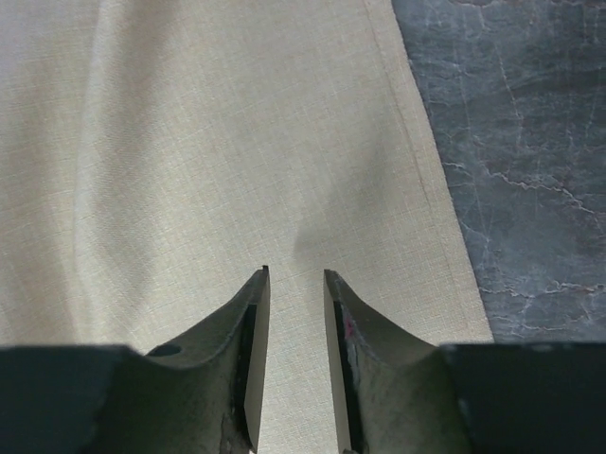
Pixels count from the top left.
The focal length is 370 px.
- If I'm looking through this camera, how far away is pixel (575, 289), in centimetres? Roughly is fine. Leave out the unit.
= 17
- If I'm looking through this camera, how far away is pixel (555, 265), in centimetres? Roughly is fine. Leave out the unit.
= 16
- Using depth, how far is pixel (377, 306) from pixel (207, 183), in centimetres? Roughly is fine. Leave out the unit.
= 10
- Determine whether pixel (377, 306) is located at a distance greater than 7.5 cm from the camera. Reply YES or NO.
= YES
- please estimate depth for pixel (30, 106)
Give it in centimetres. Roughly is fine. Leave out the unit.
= 18
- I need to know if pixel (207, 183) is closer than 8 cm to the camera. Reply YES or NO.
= NO
